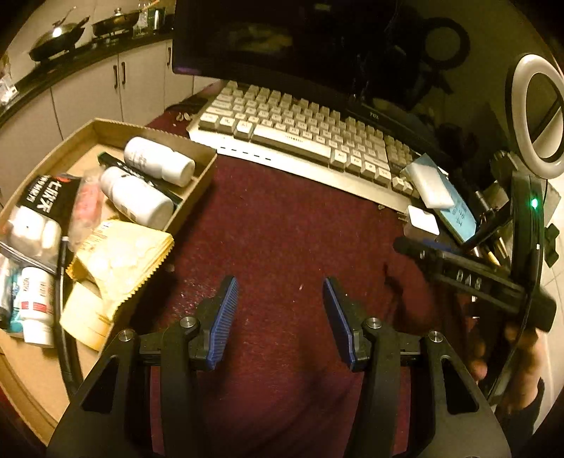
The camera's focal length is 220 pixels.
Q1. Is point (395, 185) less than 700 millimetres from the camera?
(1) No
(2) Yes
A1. (2) Yes

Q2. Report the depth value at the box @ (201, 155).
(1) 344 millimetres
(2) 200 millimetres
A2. (2) 200 millimetres

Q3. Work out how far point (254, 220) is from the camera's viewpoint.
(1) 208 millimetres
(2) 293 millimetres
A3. (1) 208 millimetres

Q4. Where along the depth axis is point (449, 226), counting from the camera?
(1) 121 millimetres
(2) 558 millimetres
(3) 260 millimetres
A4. (3) 260 millimetres

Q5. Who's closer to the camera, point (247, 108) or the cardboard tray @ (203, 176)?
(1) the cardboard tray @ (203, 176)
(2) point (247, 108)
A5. (1) the cardboard tray @ (203, 176)

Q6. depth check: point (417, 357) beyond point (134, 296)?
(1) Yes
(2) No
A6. (2) No

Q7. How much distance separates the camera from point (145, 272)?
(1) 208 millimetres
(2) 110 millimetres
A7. (2) 110 millimetres

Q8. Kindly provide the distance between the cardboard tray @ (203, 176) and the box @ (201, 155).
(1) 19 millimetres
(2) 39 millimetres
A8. (2) 39 millimetres

